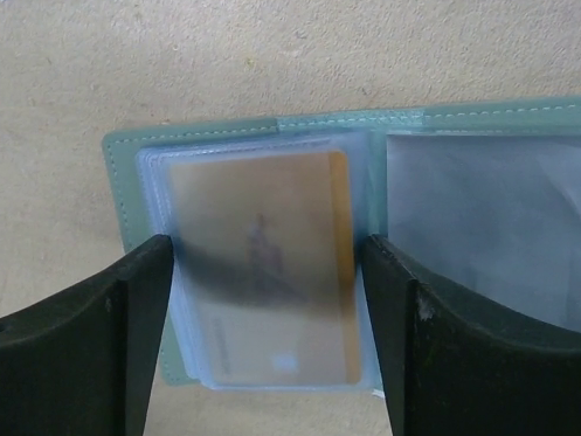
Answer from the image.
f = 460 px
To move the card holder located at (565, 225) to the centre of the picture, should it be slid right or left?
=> Left.
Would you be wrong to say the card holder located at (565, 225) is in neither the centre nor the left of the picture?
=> No.
